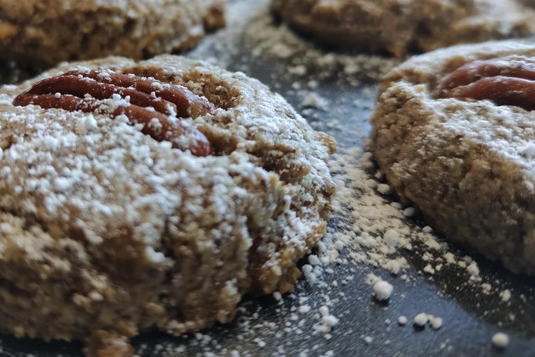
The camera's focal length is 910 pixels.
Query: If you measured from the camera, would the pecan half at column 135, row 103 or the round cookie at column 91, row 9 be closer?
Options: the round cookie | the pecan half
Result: the pecan half
